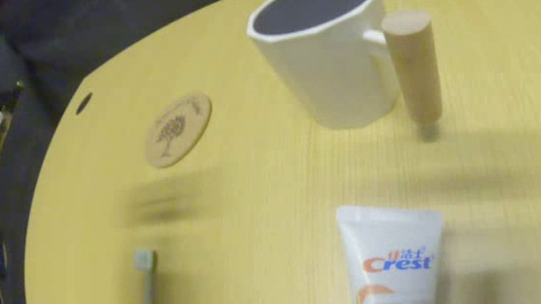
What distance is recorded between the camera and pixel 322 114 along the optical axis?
21.6cm

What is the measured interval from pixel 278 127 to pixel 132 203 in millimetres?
175

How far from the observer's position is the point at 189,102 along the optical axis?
0.332 meters

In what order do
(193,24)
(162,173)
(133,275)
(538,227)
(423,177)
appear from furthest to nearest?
1. (193,24)
2. (162,173)
3. (133,275)
4. (423,177)
5. (538,227)

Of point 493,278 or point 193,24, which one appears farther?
point 193,24

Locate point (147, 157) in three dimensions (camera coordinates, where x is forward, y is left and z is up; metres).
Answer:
(0.320, 0.135, 0.000)

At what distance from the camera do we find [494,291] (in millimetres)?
118

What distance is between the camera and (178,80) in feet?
1.246

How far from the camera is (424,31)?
116 millimetres

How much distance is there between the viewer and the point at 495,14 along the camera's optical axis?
225 mm

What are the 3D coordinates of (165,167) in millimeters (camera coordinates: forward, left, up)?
(298, 104, -12)

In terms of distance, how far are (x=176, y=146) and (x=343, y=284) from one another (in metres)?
0.214

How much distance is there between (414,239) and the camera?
0.361 ft

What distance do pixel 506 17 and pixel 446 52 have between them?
0.094 m

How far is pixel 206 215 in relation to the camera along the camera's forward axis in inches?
9.58

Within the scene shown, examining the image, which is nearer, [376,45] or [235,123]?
[376,45]

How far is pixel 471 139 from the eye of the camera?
0.563 ft

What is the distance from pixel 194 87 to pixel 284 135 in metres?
0.160

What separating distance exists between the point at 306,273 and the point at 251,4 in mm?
420

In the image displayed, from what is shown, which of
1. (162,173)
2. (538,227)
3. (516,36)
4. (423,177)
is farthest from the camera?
(162,173)

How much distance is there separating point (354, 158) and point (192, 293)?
16.8 centimetres

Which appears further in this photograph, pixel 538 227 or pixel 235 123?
pixel 235 123

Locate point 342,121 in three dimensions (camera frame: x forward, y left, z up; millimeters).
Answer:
(216, -49, 24)
